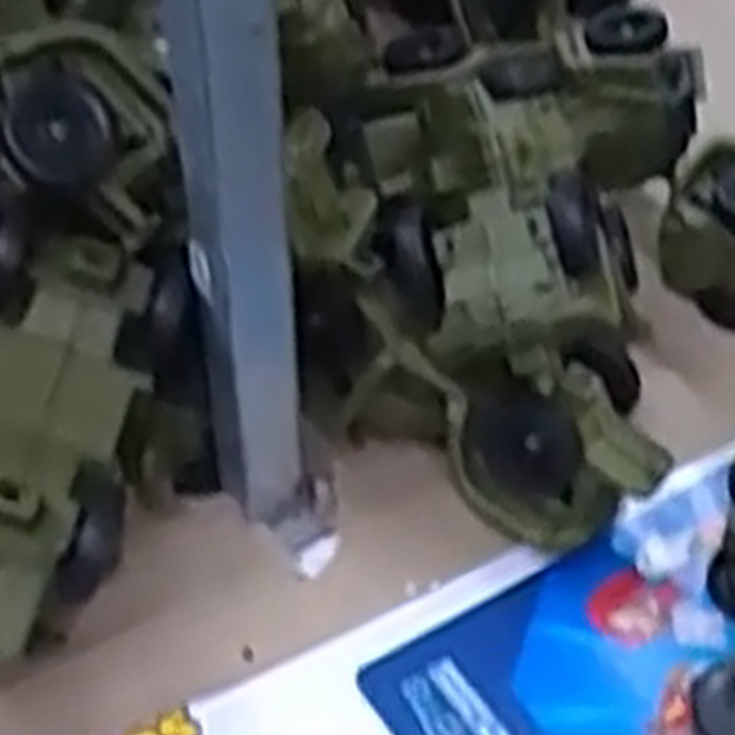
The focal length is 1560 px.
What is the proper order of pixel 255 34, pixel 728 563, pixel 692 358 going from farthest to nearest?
pixel 692 358 → pixel 728 563 → pixel 255 34

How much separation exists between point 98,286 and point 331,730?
0.205 meters

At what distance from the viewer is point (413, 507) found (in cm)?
73.7

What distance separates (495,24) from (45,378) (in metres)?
0.424

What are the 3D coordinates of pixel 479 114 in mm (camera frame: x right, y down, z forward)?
(50, -112, 690)

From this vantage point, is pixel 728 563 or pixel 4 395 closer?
pixel 4 395

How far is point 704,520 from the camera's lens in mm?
725

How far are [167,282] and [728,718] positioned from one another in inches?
11.09

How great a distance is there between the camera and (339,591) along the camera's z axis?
0.698 meters

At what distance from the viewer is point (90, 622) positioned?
2.212ft

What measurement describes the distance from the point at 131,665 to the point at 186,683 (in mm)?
24

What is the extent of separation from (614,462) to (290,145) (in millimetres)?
197

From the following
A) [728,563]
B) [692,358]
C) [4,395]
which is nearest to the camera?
[4,395]

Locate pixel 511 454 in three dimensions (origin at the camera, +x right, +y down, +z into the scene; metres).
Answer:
(0.062, 0.037, 0.670)

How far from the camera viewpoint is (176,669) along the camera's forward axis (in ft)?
2.184

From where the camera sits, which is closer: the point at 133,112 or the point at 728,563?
the point at 133,112

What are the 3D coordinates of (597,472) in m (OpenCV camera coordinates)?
(0.099, 0.045, 0.671)

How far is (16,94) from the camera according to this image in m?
0.606

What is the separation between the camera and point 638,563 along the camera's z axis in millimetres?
715

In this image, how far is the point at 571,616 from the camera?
683 millimetres

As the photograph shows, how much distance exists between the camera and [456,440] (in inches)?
27.56

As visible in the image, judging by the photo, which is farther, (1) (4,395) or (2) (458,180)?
(2) (458,180)

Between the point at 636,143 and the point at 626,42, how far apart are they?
0.191 ft
